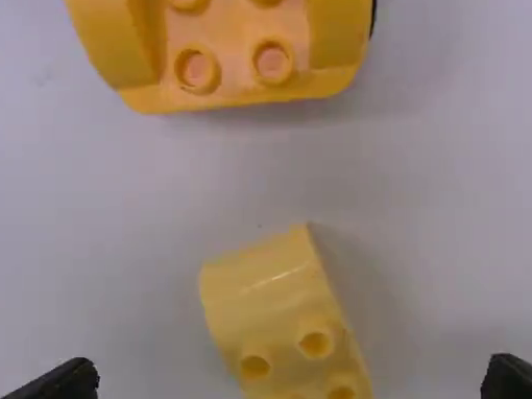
Q: What left/right and up/down correction puts the small yellow block near (289,335) dead ahead of the jaws?
A: 0.0 inches to the left and 0.3 inches up in the gripper frame.
